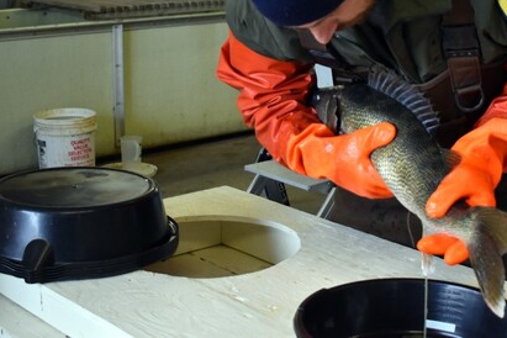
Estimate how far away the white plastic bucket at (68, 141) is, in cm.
434.4
